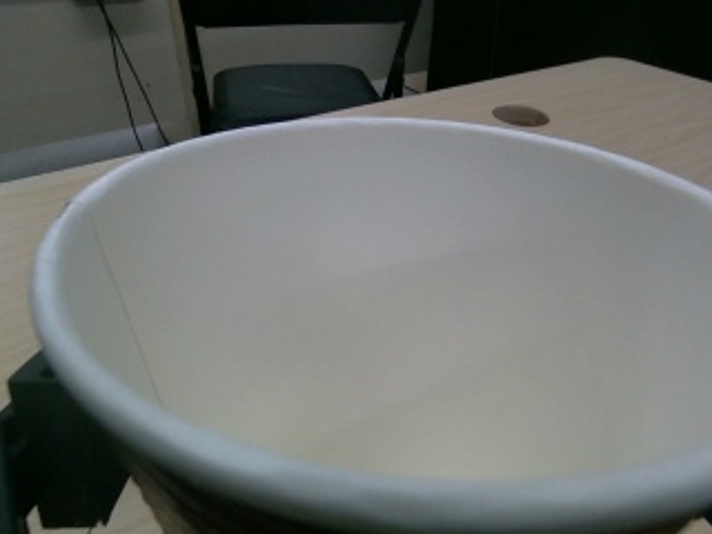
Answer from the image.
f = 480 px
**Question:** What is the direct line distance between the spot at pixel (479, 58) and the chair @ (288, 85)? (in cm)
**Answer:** 62.6cm.

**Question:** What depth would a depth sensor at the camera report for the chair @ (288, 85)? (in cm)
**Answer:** 117.4cm.

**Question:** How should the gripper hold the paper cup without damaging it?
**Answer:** Grip it gently around the outside, since squeezing too hard could crush its thin wall.

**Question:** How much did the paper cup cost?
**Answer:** The photo can't show what the cup cost, so I can't tell.

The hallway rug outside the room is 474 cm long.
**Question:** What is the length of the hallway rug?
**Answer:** The hallway rug is 474 cm long.

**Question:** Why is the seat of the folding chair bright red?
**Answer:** The chair's seat isn't red; it is a dark, blackish colour.

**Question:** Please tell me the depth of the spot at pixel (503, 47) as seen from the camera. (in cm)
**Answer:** 142.8cm.

